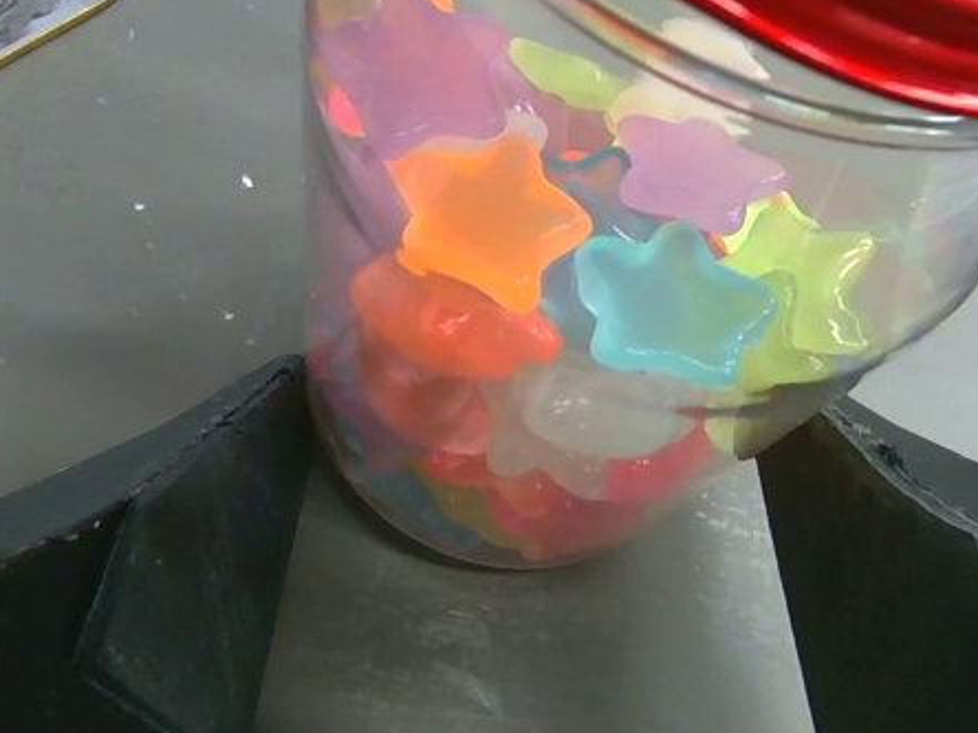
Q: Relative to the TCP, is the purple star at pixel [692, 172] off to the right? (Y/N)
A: Y
